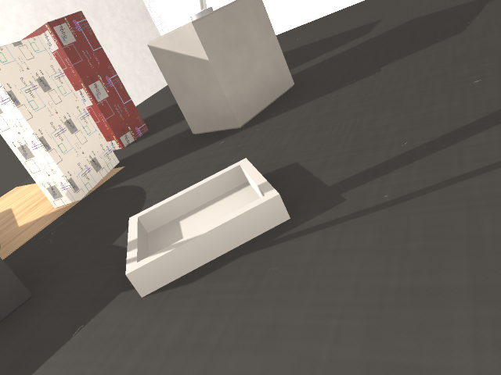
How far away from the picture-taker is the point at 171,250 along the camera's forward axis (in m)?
0.225

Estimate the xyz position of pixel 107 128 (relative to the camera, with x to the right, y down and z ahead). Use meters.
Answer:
(-0.207, -0.086, 0.591)

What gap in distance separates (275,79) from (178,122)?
0.606 ft

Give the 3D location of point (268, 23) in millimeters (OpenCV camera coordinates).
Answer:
(21, -188, 468)

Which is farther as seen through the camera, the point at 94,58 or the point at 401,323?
the point at 94,58

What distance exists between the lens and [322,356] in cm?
14.6

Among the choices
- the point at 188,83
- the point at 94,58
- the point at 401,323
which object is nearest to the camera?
the point at 401,323

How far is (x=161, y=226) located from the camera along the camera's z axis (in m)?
0.294

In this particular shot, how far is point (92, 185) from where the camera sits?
1.562 feet

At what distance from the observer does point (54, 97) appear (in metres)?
0.458

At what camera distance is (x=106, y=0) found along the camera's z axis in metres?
3.565

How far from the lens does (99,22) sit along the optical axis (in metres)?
3.484

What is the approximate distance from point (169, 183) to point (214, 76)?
0.123 m

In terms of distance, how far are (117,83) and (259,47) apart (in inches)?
9.88

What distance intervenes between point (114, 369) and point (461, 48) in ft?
1.230

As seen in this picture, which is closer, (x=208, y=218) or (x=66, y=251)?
(x=208, y=218)

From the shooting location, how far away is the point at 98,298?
0.248 m
